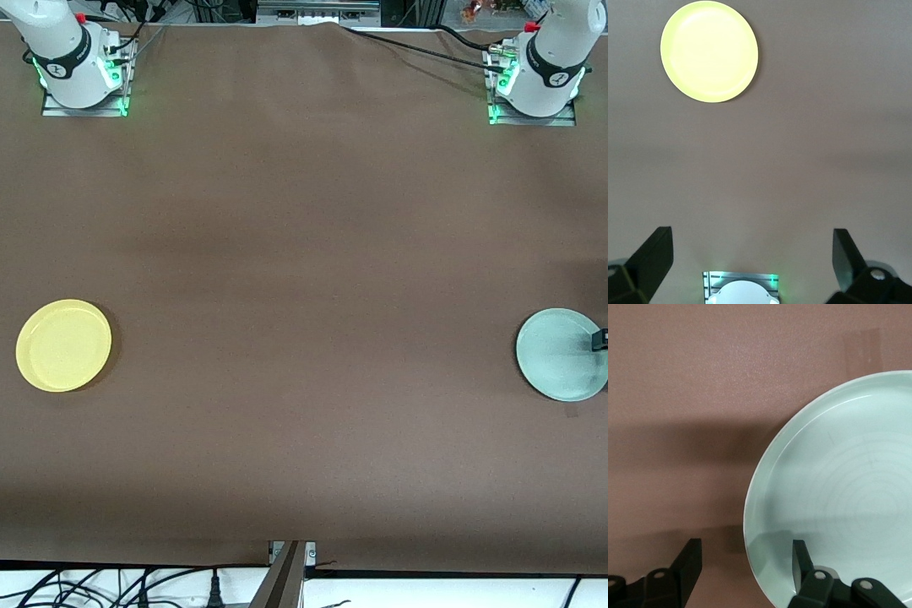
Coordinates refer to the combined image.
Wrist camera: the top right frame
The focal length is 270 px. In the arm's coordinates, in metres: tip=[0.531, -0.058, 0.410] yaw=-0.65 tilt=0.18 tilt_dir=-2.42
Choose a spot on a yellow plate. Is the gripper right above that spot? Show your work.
Yellow plate: pixel (708, 50)
Where the gripper would land: (773, 107)
Error right in the image ≈ -0.123 m
Error up in the image ≈ 0.112 m
Image right, in the arm's axes = (cos(yaw), sin(yaw)) = (cos(-0.65), sin(-0.65)) = (0.796, -0.605)
Image up, in the arm's axes = (-sin(yaw), cos(yaw)) = (0.605, 0.796)
Move = error right × image right + error up × image up = -0.123 × (0.796, -0.605) + 0.112 × (0.605, 0.796) = (-0.030, 0.164) m
Target = tip + move = (0.531, -0.058) + (-0.030, 0.164) = (0.501, 0.106) m
Distance to move = √((-0.030)² + 0.164²) = 0.167 m
Lined up (within 0.02 m)? 0.167 ≥ 0.02, so no
